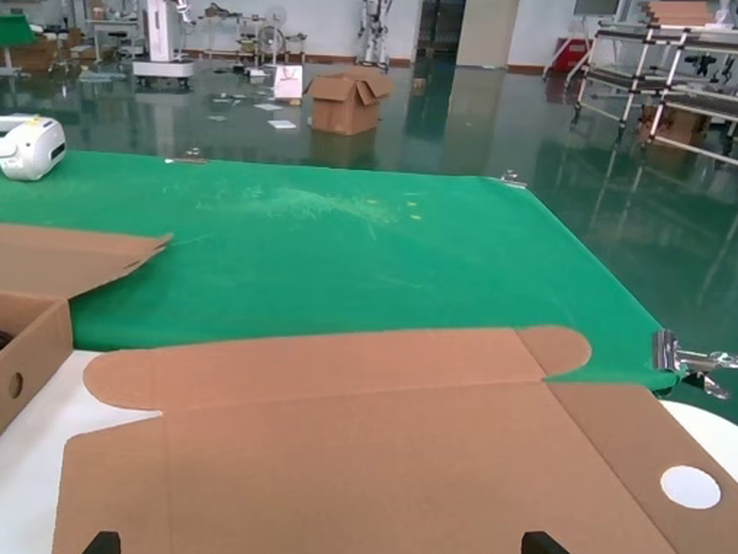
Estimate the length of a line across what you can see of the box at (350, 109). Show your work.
Actual size ≈ 39.9 cm
Endpoints: (350, 69), (350, 134)
Apparent size = 134 − 69 = 65 px
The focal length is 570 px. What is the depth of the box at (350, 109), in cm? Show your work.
Distance = focal length × actual size ÷ apparent size = 570 × 39.9 ÷ 65 = 349.9 cm
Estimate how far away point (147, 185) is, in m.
0.85
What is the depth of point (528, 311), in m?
0.56
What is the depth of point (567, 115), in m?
4.58
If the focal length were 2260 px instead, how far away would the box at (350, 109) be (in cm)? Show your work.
Distance = focal length × actual size ÷ apparent size = 2260 × 39.9 ÷ 65 = 1387.3 cm
